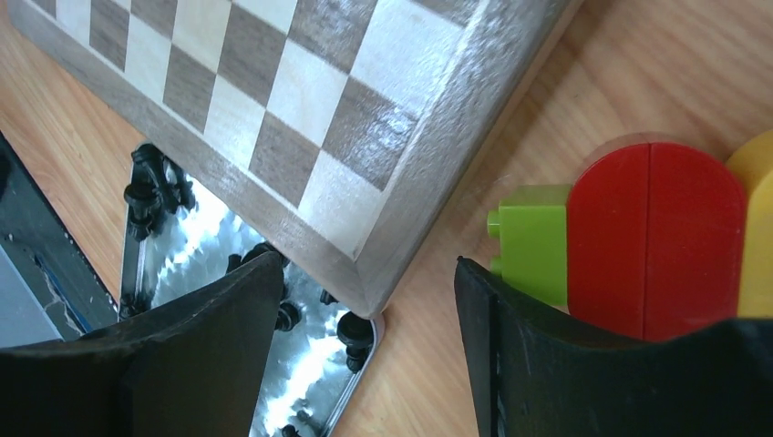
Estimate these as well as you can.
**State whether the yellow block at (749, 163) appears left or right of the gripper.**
right

